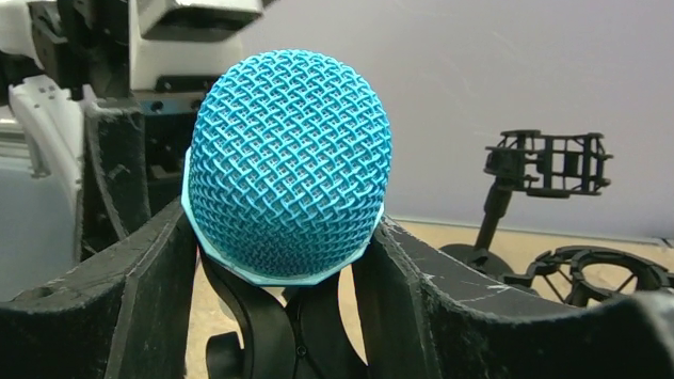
> Which side of the fingers is the black forked clip on, and how far over, in inches?
0.3 in right.
> How far is the black shock-mount stand at (x=524, y=170) in front of your fingers, counting only the direction they point, in inches?
7.7 in.
> Would you say the black shock-mount stand at (x=524, y=170) is left or right of the gripper?
Right.
> What is the current distance between the fingertips and the microphone at (x=291, y=149), in inches?
2.2 in.
> distance from camera to the black forked clip, in inches?
4.7 in.
